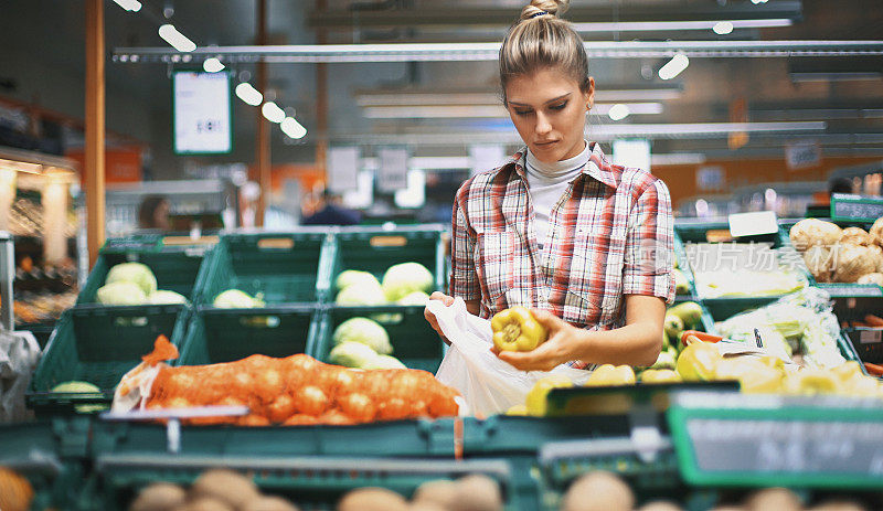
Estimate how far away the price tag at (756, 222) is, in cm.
356.4
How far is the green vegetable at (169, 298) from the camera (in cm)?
389.6
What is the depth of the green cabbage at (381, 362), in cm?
349.0
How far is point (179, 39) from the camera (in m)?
4.922
